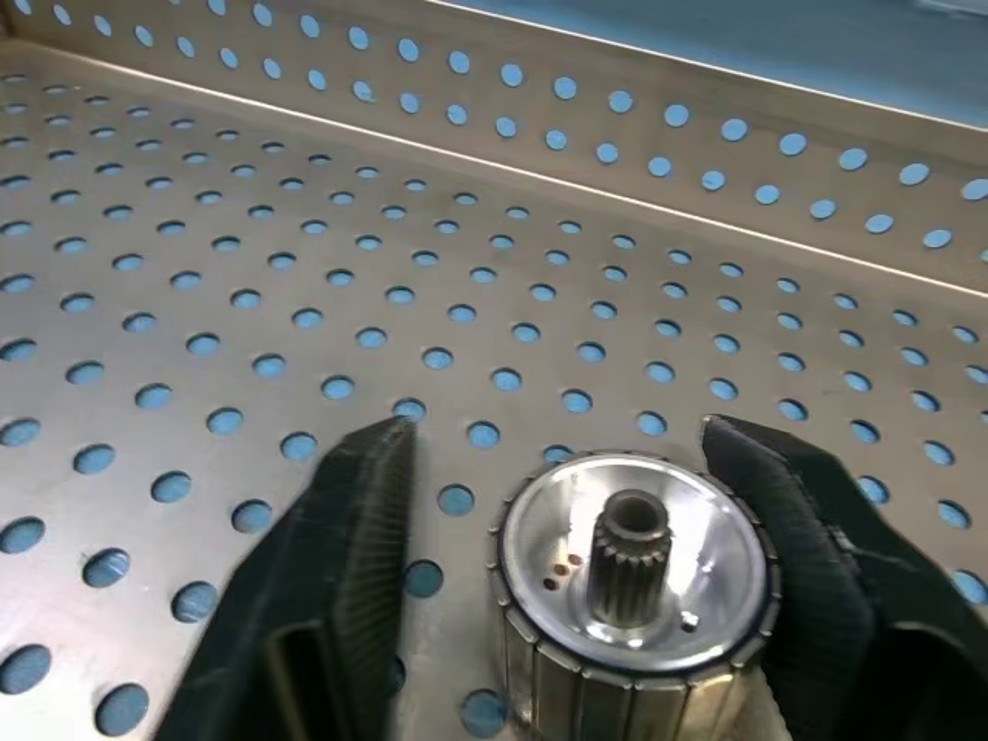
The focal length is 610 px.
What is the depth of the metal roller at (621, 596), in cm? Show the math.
Physical span ≈ 3.3 cm
Edge pixels: (496, 596), (777, 596)
Apparent span = 777 - 496 = 281 px
Depth = focal length · physical span / apparent span = 610 · 3.3 / 281 = 7.2 cm
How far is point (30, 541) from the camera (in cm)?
9.9
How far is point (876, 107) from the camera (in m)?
0.148
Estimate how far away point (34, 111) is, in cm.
18.6
